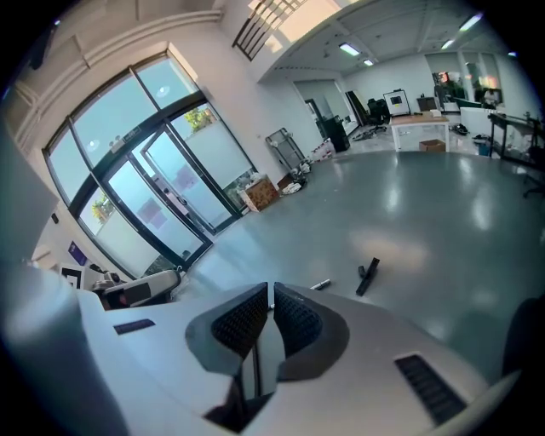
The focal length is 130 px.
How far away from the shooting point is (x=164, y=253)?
198.8 centimetres

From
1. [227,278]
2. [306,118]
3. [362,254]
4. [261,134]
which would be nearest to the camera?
[362,254]

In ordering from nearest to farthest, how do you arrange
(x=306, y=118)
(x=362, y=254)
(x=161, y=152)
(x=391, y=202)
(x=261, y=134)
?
(x=362, y=254), (x=391, y=202), (x=161, y=152), (x=261, y=134), (x=306, y=118)

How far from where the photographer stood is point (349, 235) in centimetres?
105.2

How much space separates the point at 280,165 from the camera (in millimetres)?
2792

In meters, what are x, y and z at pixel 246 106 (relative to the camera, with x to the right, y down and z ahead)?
(-0.549, -2.392, 2.147)

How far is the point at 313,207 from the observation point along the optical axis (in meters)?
1.660

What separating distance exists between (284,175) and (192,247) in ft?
8.241

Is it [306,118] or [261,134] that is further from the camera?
[306,118]

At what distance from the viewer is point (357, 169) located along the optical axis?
176.8cm

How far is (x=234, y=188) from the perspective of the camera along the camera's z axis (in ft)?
8.671

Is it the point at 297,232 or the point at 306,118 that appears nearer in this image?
the point at 297,232

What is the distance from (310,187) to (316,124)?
2.689m

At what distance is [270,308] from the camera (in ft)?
2.966

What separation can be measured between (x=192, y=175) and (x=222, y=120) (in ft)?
4.350

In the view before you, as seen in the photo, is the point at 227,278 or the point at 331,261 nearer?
the point at 331,261

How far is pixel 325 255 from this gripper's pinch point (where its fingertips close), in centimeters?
107.9

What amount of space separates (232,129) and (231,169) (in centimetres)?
85.0

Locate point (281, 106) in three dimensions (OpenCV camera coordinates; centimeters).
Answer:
(20.9, -278.4, 255.7)

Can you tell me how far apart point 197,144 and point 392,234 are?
313.6cm

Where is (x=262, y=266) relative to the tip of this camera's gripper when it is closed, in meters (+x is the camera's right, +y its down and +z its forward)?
(-0.103, 0.440, 1.245)

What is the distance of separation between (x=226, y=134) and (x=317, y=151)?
233.7 centimetres

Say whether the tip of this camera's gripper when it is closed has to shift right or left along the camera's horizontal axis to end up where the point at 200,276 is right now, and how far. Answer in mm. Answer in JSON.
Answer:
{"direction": "left", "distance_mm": 1168}

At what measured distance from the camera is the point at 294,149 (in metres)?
2.791

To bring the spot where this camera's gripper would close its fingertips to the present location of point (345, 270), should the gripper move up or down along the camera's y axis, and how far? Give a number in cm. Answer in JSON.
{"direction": "down", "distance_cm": 31.7}

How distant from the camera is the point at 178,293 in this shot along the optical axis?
181.1 cm

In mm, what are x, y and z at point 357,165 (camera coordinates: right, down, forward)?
(1429, -933, 1868)
